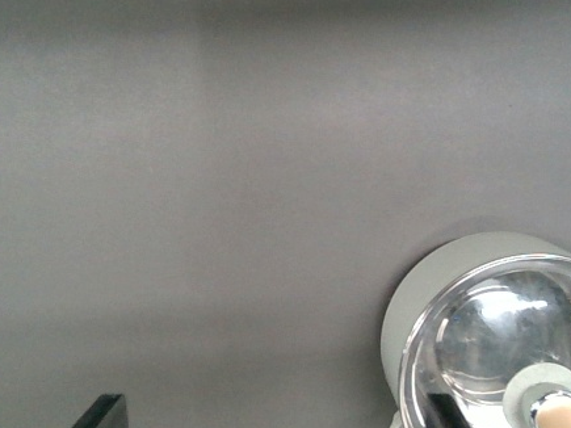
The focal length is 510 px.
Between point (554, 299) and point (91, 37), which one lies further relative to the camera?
point (91, 37)

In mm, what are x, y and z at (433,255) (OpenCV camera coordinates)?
(160, 45, 541)

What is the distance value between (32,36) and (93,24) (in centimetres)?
7.2

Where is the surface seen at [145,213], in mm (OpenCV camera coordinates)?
(-161, 0, 590)

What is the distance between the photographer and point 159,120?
0.579 m

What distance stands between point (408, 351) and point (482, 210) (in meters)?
0.203

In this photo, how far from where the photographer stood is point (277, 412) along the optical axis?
0.604 meters

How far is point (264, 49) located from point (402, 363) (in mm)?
359

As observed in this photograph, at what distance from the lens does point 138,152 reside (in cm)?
58.4

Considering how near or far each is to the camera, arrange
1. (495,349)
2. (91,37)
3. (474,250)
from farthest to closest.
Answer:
(91,37)
(495,349)
(474,250)

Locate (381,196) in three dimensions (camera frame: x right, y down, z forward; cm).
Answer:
(10.8, -2.0, 57.2)

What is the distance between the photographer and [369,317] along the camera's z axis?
0.586 metres

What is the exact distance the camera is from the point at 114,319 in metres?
0.604

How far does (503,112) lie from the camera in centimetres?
55.6

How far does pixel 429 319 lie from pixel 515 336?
0.144 meters

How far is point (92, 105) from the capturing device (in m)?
0.582

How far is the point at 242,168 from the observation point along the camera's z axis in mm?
579

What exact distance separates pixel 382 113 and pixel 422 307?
0.223 m

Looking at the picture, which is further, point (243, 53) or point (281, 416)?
point (281, 416)

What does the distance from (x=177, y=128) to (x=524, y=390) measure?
43.5 centimetres

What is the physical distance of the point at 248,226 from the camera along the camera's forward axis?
0.584 meters

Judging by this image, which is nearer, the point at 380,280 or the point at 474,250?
the point at 474,250

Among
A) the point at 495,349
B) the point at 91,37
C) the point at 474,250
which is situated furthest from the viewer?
the point at 91,37
